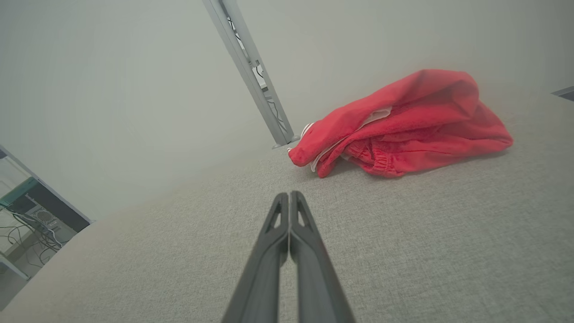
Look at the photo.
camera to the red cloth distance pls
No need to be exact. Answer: approx. 22 cm
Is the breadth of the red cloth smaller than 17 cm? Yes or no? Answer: yes
